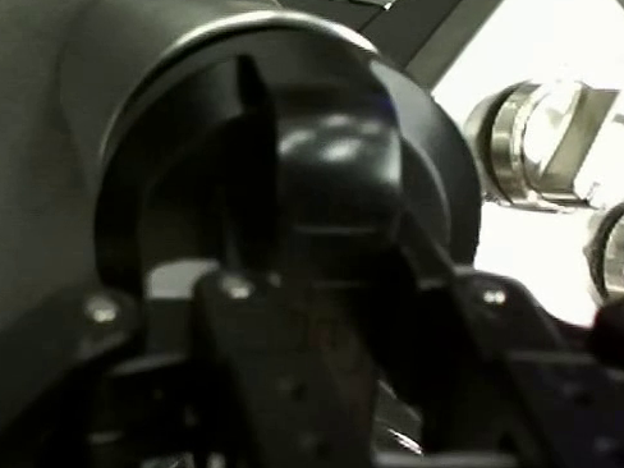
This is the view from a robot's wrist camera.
ok so point (429, 128) and point (331, 467), which one is further away from the camera in this shot
Answer:
That would be point (429, 128).
Do you think point (14, 113) or the black lid at (170, 134) is closer to the camera?
Answer:
The black lid at (170, 134), I think.
How far off is point (36, 359) from whoever took this picture, in inches?
Answer:
About 4.2 inches from the camera.
How far does point (443, 88) lie from the point of view of this shot, in inches?
Answer:
Its depth is about 14.3 inches.
how far away is point (498, 196) from the camera in this shot
(Unit: inches)
Answer:
14.7 inches.
Tell me how far into the scene point (65, 271) sits, measured from the camera. (Unit: inches)
Answer:
Close to 15.8 inches.
The black lid at (170, 134) is how far from point (498, 196), in inches?
Answer:
They're about 8.9 inches apart.
Compute the norm of the vector from point (429, 128) to point (331, 467). (Unit: inches)
Answer:
Approximately 4.0 inches.
